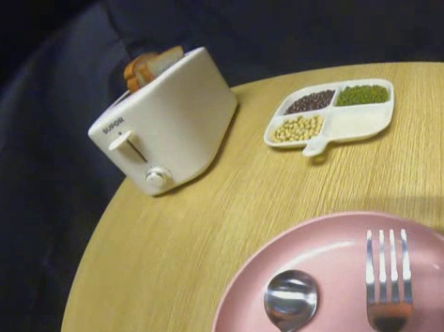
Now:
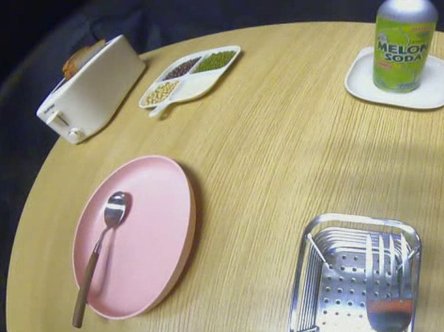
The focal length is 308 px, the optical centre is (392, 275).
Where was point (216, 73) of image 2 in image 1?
[380, 109]
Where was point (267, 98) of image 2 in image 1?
out of view
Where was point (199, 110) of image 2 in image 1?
[380, 154]
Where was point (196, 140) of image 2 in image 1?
[405, 195]
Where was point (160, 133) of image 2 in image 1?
[327, 183]
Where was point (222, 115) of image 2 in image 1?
[428, 165]
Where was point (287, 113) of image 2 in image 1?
out of view
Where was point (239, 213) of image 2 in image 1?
out of view
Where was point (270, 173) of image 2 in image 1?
out of view
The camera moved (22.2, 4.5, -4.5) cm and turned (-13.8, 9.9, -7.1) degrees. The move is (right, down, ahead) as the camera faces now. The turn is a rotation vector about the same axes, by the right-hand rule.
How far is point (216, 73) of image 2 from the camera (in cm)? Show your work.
Same point in image 1: (380, 109)
Lens distortion: too large to triangulate
Depth by eye ≈ 29.3 cm
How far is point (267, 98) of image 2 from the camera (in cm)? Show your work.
Same point in image 1: out of view, so can't triangulate
Depth by eye ≈ 30.3 cm
